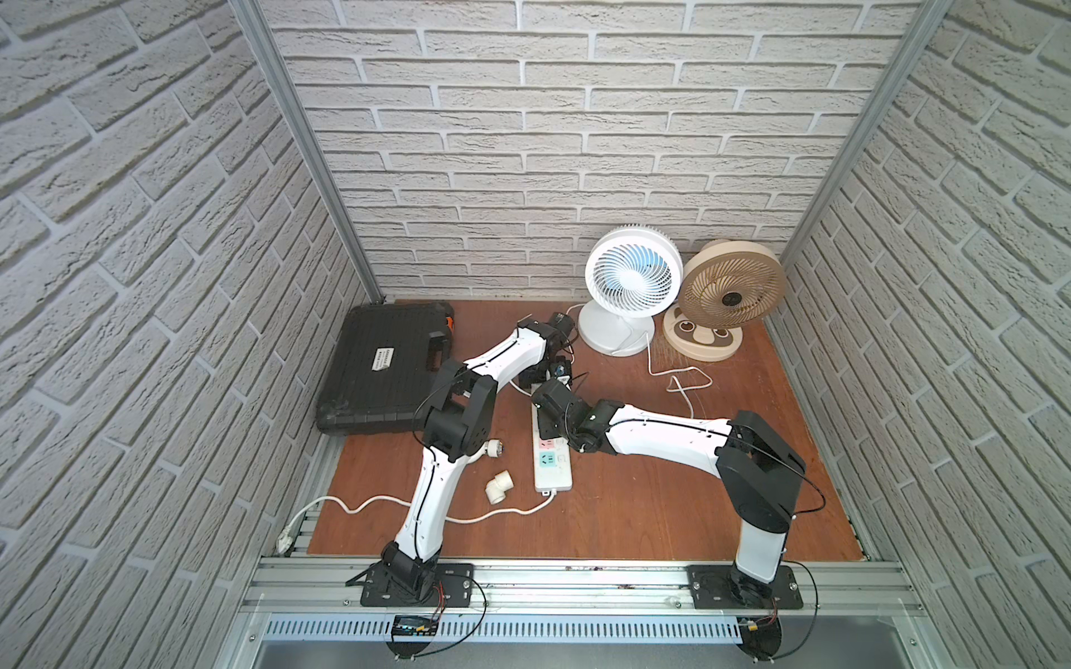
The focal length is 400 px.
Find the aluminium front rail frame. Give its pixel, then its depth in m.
(555, 609), 0.739 m
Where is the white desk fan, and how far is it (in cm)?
(632, 272), 90.8 cm
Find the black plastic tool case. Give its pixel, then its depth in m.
(387, 363), 0.985 m
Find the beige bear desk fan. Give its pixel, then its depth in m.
(727, 288), 0.923 m
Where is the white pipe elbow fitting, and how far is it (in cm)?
(497, 489), 84.5 cm
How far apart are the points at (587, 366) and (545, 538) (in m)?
0.44
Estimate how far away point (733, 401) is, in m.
1.01
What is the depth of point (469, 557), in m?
0.81
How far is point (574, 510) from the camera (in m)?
0.85
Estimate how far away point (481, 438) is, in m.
0.62
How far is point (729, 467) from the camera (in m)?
0.47
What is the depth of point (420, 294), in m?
1.26
